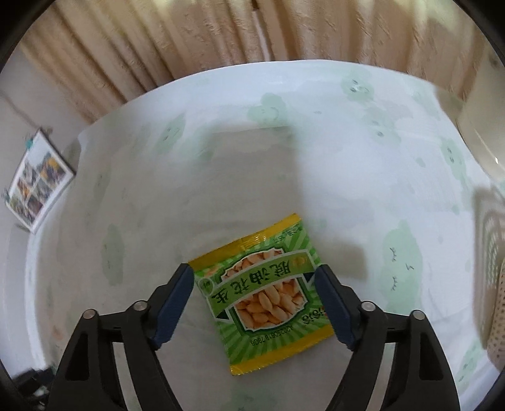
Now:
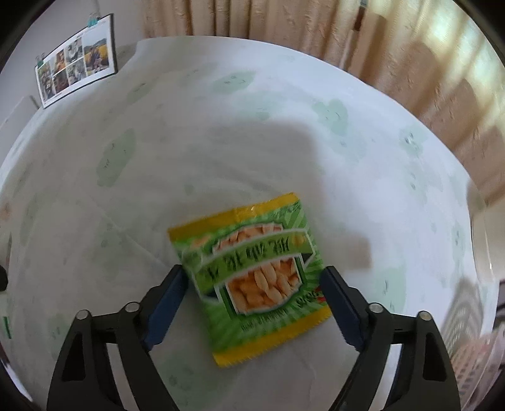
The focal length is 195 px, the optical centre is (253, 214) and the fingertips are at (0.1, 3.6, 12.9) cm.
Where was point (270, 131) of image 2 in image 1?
[220, 165]
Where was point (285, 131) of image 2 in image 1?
[231, 158]
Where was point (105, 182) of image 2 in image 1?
[115, 280]
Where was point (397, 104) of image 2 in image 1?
[325, 61]
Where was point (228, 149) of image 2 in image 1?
[192, 206]
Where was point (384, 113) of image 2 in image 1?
[317, 77]
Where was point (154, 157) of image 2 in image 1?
[142, 243]
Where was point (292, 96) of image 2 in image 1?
[225, 117]
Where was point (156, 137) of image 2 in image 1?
[134, 223]
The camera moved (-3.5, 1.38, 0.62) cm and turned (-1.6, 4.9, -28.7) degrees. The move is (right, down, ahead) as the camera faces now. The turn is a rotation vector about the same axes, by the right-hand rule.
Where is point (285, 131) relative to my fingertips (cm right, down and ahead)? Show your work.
Same point in image 1: (231, 158)
Lens distortion: small
With the camera's turn undone = (231, 158) rotated by (1.6, -4.9, 28.7) degrees = (246, 144)
Parallax in x = 246 - 285 = -39 px
Pixels from centre = 246 - 253 = -7 px
Depth = (focal length · move right - pixels from centre · move ahead) / parallax = (195 · (-3.5) - (-7) · 0.62) / (-39) = (-682.5 - (-4.34)) / (-39) = -678.16 / (-39) = 17.4 cm
Right of the camera ≈ 3.1 cm
Down from the camera ≈ -8.0 cm
From the fingertips = (right, down, depth) - fingertips = (3.1, -8.0, 17.4) - (0.1, 3.6, 12.9) = (3.0, -11.6, 4.5) cm
Would closing now pinch that exact spot? no
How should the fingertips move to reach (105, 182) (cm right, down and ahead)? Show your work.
Same point in image 1: (115, 280)
Lens distortion: too large to triangulate
Depth by eye ≈ 13.9 cm
Right of the camera ≈ -13.5 cm
Down from the camera ≈ -2.9 cm
From the fingertips = (right, down, depth) - fingertips = (-13.5, -2.9, 13.9) - (0.1, 3.6, 12.9) = (-13.6, -6.5, 1.0) cm
Would closing now pinch that exact spot? no
